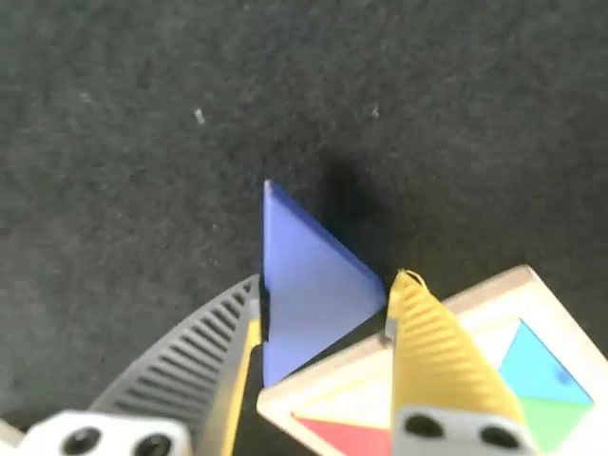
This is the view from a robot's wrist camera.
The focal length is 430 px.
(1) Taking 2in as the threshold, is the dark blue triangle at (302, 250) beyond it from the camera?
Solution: Yes.
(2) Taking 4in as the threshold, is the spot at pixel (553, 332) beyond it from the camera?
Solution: Yes.
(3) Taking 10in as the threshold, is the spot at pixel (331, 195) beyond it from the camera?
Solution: No.
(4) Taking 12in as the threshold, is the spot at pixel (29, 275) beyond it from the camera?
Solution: No.
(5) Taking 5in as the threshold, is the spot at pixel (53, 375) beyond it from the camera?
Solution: Yes.
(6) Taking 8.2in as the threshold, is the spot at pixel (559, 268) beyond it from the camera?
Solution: No.
